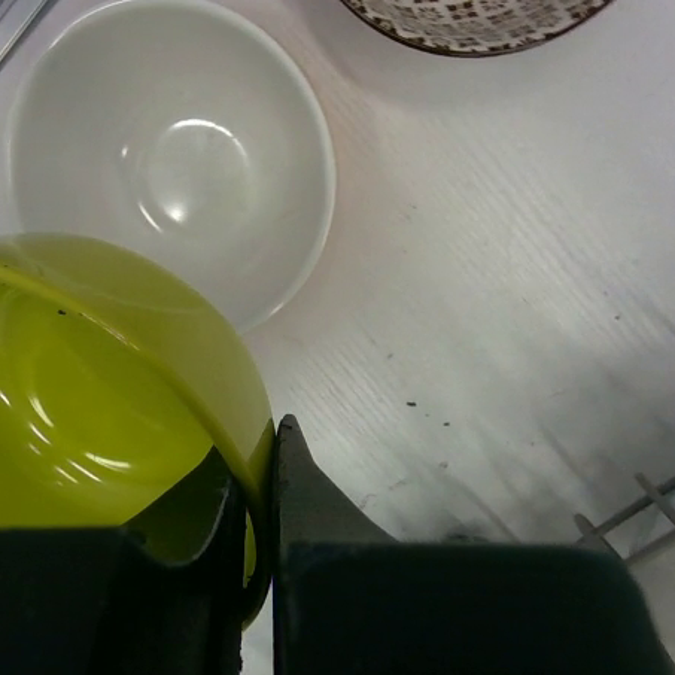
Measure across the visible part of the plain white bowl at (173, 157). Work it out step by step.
Actual size: about 12.5 cm
Edge pixels: (27, 76), (332, 214)
Size in pixels = sqrt((332 - 27)^2 + (214 - 76)^2) = 335 px
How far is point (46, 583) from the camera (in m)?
0.033
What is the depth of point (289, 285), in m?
0.221
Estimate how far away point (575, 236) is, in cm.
24.1
